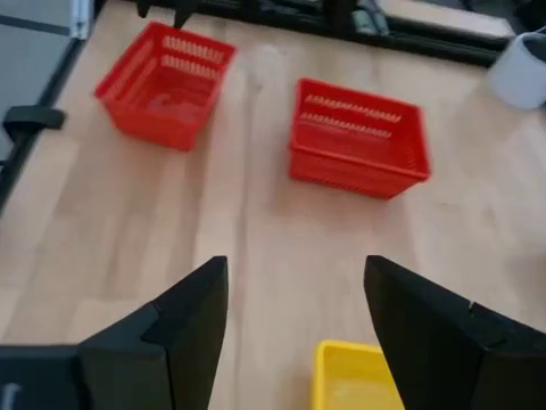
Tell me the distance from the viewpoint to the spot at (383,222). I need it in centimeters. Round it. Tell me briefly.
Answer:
I'd estimate 41 centimeters.
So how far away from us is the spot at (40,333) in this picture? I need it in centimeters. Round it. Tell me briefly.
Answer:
It's 28 centimeters away.
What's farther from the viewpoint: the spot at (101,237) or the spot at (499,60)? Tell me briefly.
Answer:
It's the spot at (499,60).
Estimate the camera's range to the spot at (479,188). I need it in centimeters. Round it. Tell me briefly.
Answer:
Roughly 47 centimeters from the viewpoint.
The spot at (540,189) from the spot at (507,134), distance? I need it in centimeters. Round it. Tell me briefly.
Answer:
10 centimeters
